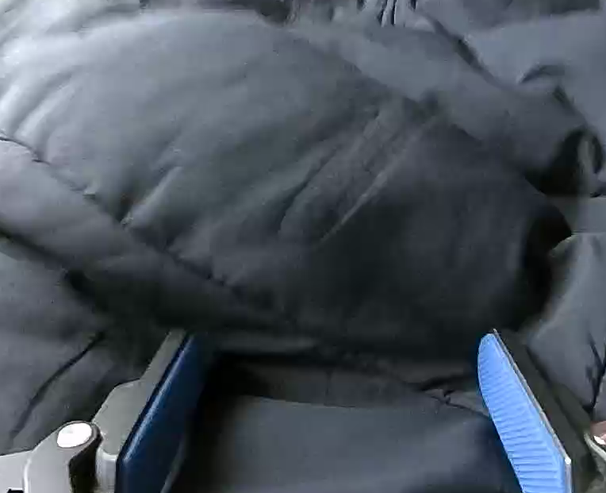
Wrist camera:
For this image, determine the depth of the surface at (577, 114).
0.127 m
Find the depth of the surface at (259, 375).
0.115 m
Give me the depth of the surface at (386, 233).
0.108 m
